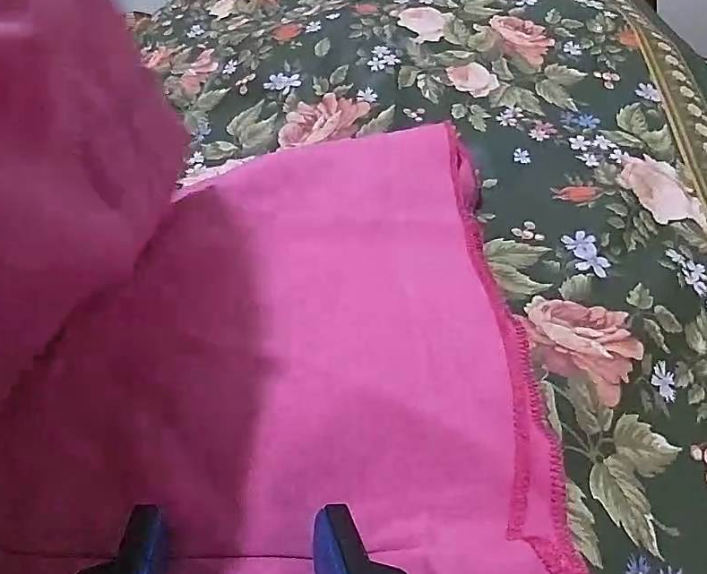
Could you figure out which of the floral bedspread near [652, 299] and the spot at [65, 520] is farther away? Answer: The floral bedspread near [652, 299].
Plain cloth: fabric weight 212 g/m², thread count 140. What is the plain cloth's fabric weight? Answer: 212 g/m²
Compute the depth of the spot at [424, 267] in camera coordinates. Answer: Approximately 0.190 m.
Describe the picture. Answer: A gripper is over a piece of plain cloth with stitched edges, part of it raised on the left, lying on a dark fabric patterned with roses, leaves and small flowers.
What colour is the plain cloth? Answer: The plain cloth is bright pink.
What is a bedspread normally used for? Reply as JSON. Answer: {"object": "bedspread", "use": "covering a bed"}
